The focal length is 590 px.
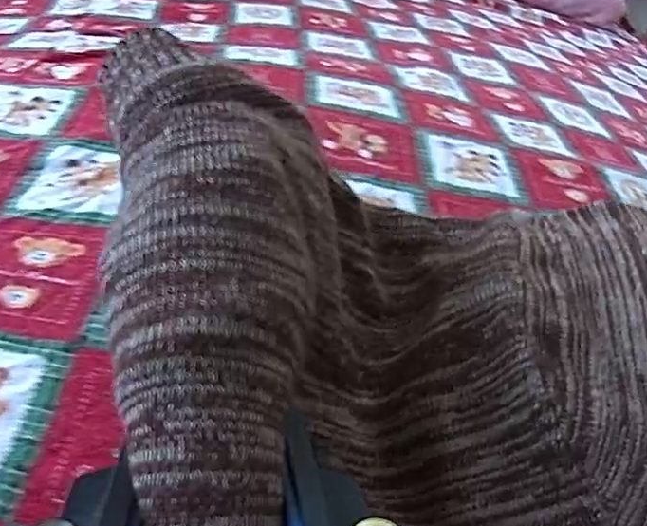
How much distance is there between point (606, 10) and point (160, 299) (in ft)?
4.909

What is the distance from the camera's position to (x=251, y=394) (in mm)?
95

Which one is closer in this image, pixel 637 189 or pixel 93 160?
pixel 93 160

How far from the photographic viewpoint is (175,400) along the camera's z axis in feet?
0.294

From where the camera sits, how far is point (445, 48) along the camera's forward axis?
0.744 m

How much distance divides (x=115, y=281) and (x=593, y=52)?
1.128 metres

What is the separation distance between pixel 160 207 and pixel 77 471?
144 millimetres

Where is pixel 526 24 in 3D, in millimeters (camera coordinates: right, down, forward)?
(409, -454, 1011)

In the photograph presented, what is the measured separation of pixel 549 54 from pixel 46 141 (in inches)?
31.52

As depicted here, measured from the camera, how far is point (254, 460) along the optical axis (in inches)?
3.50

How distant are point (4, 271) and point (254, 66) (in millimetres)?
350

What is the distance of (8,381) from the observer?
22.7 centimetres

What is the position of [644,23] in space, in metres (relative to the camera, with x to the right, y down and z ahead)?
(1.141, -0.803, 1.651)

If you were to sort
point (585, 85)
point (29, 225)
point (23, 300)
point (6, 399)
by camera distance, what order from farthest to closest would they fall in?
1. point (585, 85)
2. point (29, 225)
3. point (23, 300)
4. point (6, 399)

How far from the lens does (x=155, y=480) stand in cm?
8.3

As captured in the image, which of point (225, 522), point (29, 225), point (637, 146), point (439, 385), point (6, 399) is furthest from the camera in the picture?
point (637, 146)

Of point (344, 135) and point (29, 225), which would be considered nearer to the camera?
point (29, 225)

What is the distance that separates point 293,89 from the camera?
1.671 feet

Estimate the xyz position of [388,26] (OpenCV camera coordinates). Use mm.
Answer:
(104, -340, 789)

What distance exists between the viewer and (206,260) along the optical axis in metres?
0.105

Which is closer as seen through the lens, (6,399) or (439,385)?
(439,385)

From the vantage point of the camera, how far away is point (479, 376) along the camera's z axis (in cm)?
14.8

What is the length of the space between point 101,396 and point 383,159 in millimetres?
288
